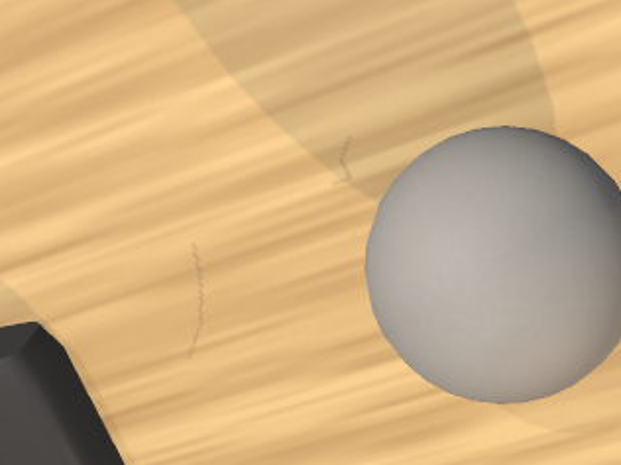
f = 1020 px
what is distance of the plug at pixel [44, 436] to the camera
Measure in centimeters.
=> 18.5 cm.
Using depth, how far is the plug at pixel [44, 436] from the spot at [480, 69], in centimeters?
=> 9.9 cm.
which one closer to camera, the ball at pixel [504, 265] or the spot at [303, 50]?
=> The ball at pixel [504, 265].
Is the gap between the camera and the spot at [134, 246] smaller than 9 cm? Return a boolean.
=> False
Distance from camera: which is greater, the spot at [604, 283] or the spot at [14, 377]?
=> The spot at [14, 377].
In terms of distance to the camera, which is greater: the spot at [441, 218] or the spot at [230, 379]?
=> The spot at [230, 379].
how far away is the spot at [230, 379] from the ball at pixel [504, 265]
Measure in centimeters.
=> 7.8 cm.
